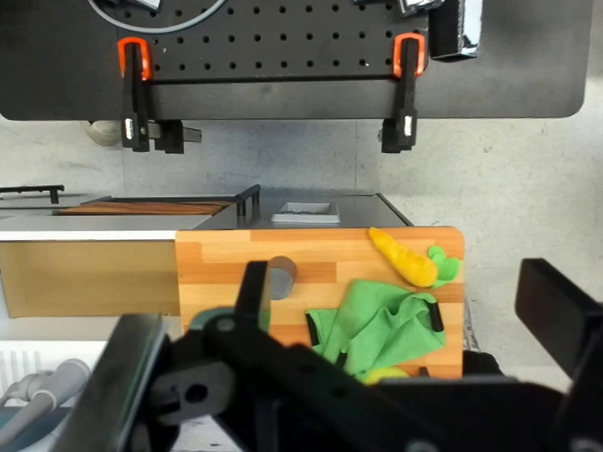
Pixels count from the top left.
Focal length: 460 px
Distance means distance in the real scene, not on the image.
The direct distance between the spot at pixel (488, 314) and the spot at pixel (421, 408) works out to 122 centimetres.
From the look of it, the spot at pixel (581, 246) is 115 centimetres from the camera.
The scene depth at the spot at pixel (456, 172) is 113 centimetres.
